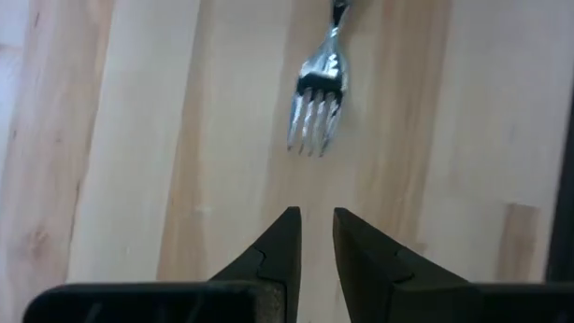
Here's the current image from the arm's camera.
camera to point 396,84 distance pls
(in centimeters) I'd say 14.9 centimeters.
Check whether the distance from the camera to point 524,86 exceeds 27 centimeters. nope
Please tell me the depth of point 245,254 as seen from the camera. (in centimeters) The camera is 6.9 centimeters from point 245,254.
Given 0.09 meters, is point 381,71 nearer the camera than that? nope
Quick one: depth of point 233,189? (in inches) 5.9 inches, roughly.
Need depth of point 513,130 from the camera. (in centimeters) Its depth is about 14.7 centimeters.
